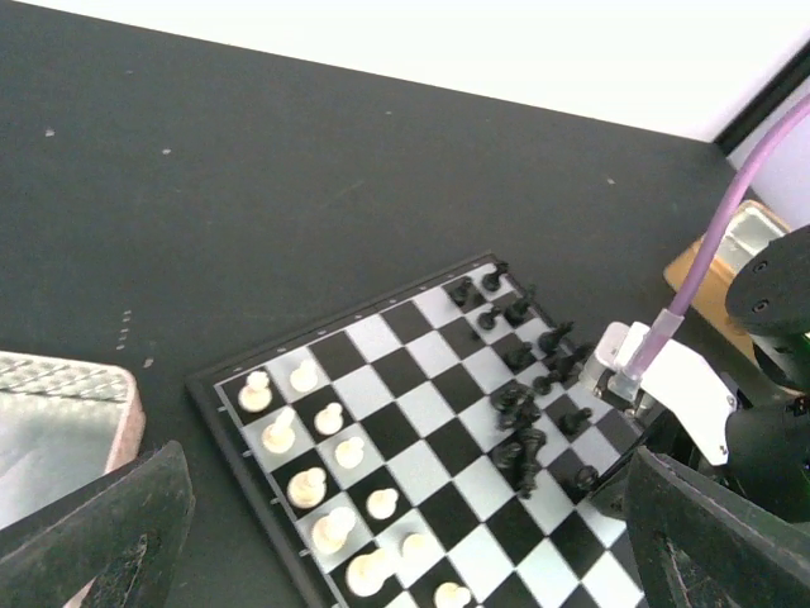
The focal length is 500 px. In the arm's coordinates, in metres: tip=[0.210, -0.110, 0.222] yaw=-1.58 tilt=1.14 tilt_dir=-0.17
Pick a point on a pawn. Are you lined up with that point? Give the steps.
Pawn: pixel (349, 450)
Going straight down, the gripper lands at: (277, 607)
Gap right in the image ≈ 0.028 m
Gap up in the image ≈ 0.082 m
Image right, in the arm's axes = (cos(yaw), sin(yaw)) = (cos(-1.58), sin(-1.58)) = (-0.009, -1.000)
Image up, in the arm's axes = (-sin(yaw), cos(yaw)) = (1.000, -0.009)
Move = gap right * image right + gap up * image up = 0.028 * (-0.009, -1.000) + 0.082 * (1.000, -0.009) = (0.082, -0.029) m
Goal = tip + move = (0.210, -0.110) + (0.082, -0.029) = (0.292, -0.139) m
Distance to move = sqrt(0.082^2 + (-0.029)^2) = 0.087 m
Lined up (within 0.02 m)? 0.087 >= 0.02, so no
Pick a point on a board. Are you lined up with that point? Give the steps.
Board: pixel (414, 373)
Going straight down, the gripper lands at: (277, 607)
Gap right in the image ≈ 0.072 m
Gap up in the image ≈ 0.149 m
Image right, in the arm's axes = (cos(yaw), sin(yaw)) = (cos(-1.58), sin(-1.58)) = (-0.009, -1.000)
Image up, in the arm's axes = (-sin(yaw), cos(yaw)) = (1.000, -0.009)
Move = gap right * image right + gap up * image up = 0.072 * (-0.009, -1.000) + 0.149 * (1.000, -0.009) = (0.148, -0.073) m
Goal = tip + move = (0.210, -0.110) + (0.148, -0.073) = (0.358, -0.183) m
Distance to move = sqrt(0.148^2 + (-0.073)^2) = 0.165 m
Lined up (within 0.02 m)? 0.165 >= 0.02, so no
